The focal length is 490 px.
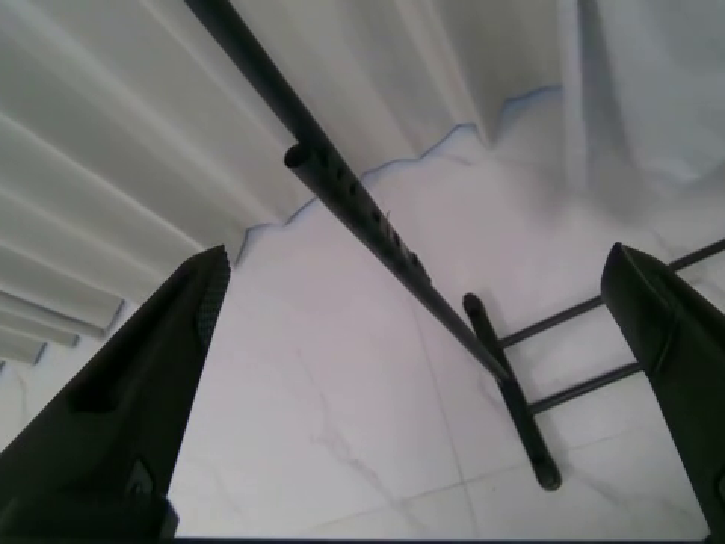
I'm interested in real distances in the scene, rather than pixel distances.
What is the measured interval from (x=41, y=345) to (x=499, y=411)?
1491mm

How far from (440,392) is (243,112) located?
72.5 cm

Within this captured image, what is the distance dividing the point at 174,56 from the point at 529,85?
82.8 cm

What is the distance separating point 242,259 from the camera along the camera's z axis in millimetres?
1446

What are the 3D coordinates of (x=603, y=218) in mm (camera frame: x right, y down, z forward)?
(512, -114, 1027)

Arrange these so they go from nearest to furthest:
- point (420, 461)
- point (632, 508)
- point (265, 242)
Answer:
point (632, 508), point (420, 461), point (265, 242)

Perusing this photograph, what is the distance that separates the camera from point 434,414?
100.0cm

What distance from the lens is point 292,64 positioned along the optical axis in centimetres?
107.3

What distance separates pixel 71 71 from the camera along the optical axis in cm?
98.7

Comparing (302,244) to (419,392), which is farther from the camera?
(302,244)

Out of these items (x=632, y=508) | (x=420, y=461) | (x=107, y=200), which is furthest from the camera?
(x=107, y=200)

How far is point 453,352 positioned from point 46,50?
3.270 ft

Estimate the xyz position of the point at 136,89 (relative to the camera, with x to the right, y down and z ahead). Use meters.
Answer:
(-0.468, -0.378, 1.028)

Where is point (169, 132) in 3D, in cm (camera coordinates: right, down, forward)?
(-44.3, -32.2, 114.2)

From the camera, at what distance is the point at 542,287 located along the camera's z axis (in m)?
1.02

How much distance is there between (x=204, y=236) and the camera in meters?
1.35

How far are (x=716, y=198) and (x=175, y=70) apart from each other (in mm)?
1097

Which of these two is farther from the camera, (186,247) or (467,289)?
(186,247)

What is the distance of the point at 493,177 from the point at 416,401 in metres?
0.57

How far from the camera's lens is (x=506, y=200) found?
1.15 meters

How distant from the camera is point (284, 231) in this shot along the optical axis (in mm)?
1428

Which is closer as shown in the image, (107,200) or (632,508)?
(632,508)

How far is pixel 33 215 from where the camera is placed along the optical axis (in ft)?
3.83
